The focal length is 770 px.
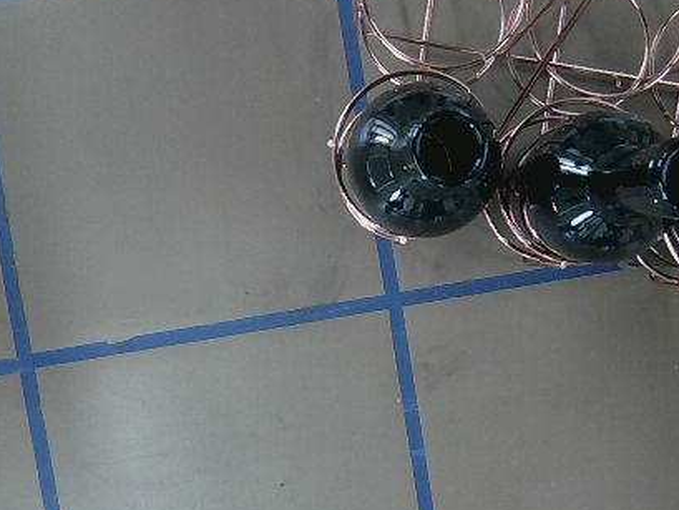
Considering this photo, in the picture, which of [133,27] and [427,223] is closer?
[427,223]

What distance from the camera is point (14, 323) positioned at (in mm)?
517

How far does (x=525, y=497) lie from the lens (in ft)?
1.654

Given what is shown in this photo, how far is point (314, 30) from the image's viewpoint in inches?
20.05

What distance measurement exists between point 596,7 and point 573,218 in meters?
0.230

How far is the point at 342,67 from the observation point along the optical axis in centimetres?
50.8

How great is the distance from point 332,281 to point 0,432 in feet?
0.784

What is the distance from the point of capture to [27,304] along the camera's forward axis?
51.7cm

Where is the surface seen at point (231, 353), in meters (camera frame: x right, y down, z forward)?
(-0.071, 0.065, 0.512)

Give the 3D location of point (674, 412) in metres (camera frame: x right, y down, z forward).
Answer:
(0.227, 0.107, 0.500)

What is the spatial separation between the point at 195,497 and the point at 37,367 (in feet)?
0.438

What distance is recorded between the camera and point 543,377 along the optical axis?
504 mm

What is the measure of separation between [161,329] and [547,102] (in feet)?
0.965

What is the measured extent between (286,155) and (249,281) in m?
0.086

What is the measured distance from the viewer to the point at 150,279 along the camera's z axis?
0.514m

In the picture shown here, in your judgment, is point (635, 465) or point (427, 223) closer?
point (427, 223)

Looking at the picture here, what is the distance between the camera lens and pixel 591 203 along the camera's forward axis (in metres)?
0.330

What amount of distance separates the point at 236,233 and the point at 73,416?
0.161 meters

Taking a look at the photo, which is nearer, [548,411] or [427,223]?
[427,223]

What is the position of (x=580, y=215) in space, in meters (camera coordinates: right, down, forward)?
(0.107, -0.018, 0.335)

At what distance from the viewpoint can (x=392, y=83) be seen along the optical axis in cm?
50.7
